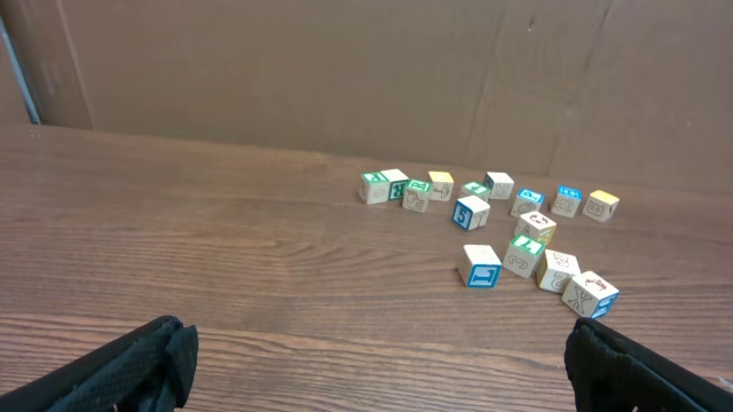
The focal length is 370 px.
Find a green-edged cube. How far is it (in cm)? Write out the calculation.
Position in the image: (416, 200)
Endpoints: (413, 209), (420, 181)
Apparent size = √((420 - 413)² + (209 - 181)²) = 29 px
Physical size ≈ 3.7 cm
Depth = focal length · physical size / apparent size = 370 · 3.7 / 29 = 47.2 cm
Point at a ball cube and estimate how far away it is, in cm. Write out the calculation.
Position in the image: (591, 293)
Endpoints: (576, 313), (601, 278)
Apparent size = √((601 - 576)² + (313 - 278)²) = 43 px
Physical size ≈ 4.0 cm
Depth = focal length · physical size / apparent size = 370 · 4.0 / 43 = 34.4 cm
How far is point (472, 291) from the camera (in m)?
0.363
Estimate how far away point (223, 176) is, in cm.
50.9
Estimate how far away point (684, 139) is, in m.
0.599
